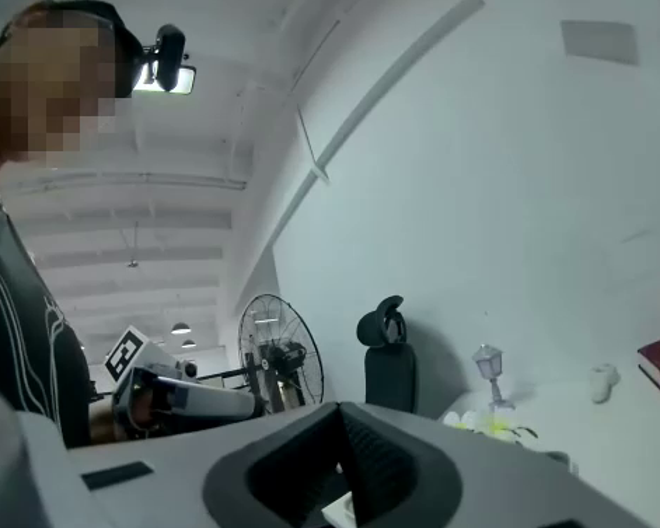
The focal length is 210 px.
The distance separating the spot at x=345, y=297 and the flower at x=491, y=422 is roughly 952 mm.
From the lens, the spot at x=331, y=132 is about 1157 mm away.
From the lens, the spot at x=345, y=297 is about 1120 mm away.
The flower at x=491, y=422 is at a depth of 175 mm.
